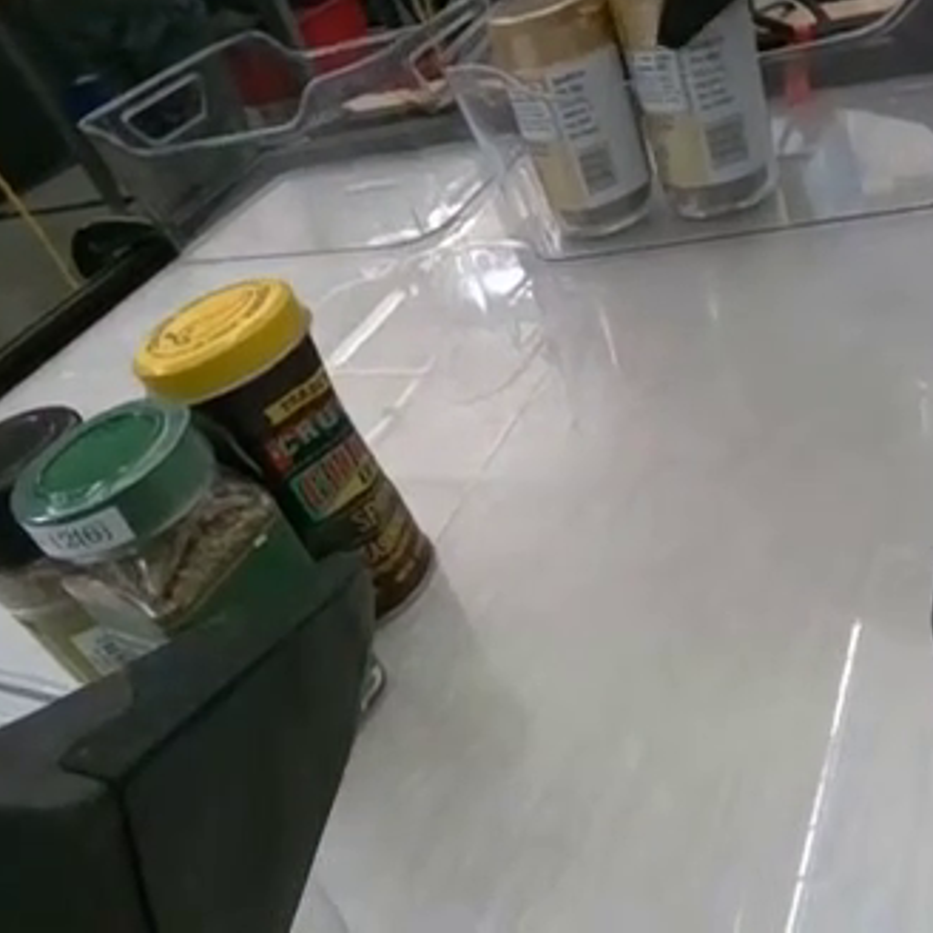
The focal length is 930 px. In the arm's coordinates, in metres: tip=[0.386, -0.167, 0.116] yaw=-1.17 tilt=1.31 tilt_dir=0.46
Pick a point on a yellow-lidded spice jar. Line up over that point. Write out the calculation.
Yellow-lidded spice jar: at (228, 359)
Spot straight below the gripper: below the picture
Gap right in the picture ≈ -0.110 m
Gap up in the picture ≈ 0.133 m
Picture right, in the arm's axes = (cos(yaw), sin(yaw)) = (cos(-1.17), sin(-1.17)) = (0.390, -0.921)
Picture up, in the arm's axes = (-sin(yaw), cos(yaw)) = (0.921, 0.390)
Move = gap right × picture right + gap up × picture up = -0.110 × (0.390, -0.921) + 0.133 × (0.921, 0.390) = (0.080, 0.153) m
New position = tip + move = (0.386, -0.167) + (0.080, 0.153) = (0.466, -0.014) m
Distance to move = √(0.080² + 0.153²) = 0.173 m
Already lined up (within 0.02 m)? 0.173 ≥ 0.02, so no
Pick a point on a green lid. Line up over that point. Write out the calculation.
Green lid: at (115, 482)
Spot straight below the gripper: below the picture
Gap right in the picture ≈ -0.119 m
Gap up in the picture ≈ 0.081 m
Picture right, in the arm's axes = (cos(yaw), sin(yaw)) = (cos(-1.17), sin(-1.17)) = (0.390, -0.921)
Picture up, in the arm's axes = (-sin(yaw), cos(yaw)) = (0.921, 0.390)
Move = gap right × picture right + gap up × picture up = -0.119 × (0.390, -0.921) + 0.081 × (0.921, 0.390) = (0.028, 0.141) m
New position = tip + move = (0.386, -0.167) + (0.028, 0.141) = (0.414, -0.026) m
Distance to move = √(0.028² + 0.141²) = 0.144 m
Already lined up (within 0.02 m)? 0.144 ≥ 0.02, so no
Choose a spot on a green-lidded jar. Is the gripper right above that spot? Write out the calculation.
Green-lidded jar: at (172, 533)
Spot straight below the gripper: below the picture
Gap right in the picture ≈ -0.115 m
Gap up in the picture ≈ 0.082 m
Picture right, in the arm's axes = (cos(yaw), sin(yaw)) = (cos(-1.17), sin(-1.17)) = (0.390, -0.921)
Picture up, in the arm's axes = (-sin(yaw), cos(yaw)) = (0.921, 0.390)
Move = gap right × picture right + gap up × picture up = -0.115 × (0.390, -0.921) + 0.082 × (0.921, 0.390) = (0.031, 0.138) m
New position = tip + move = (0.386, -0.167) + (0.031, 0.138) = (0.417, -0.029) m
Distance to move = √(0.031² + 0.138²) = 0.141 m
Lined up (within 0.02 m)? 0.141 ≥ 0.02, so no
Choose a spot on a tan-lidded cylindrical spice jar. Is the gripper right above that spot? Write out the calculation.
Tan-lidded cylindrical spice jar: at (556, 52)
Spot straight below the gripper: below the picture
Gap right in the picture ≈ -0.023 m
Gap up in the picture ≈ 0.364 m
Picture right, in the arm's axes = (cos(yaw), sin(yaw)) = (cos(-1.17), sin(-1.17)) = (0.390, -0.921)
Picture up, in the arm's axes = (-sin(yaw), cos(yaw)) = (0.921, 0.390)
Move = gap right × picture right + gap up × picture up = -0.023 × (0.390, -0.921) + 0.364 × (0.921, 0.390) = (0.326, 0.163) m
New position = tip + move = (0.386, -0.167) + (0.326, 0.163) = (0.712, -0.004) m
Distance to move = √(0.326² + 0.163²) = 0.364 m
Lined up (within 0.02 m)? 0.364 ≥ 0.02, so no
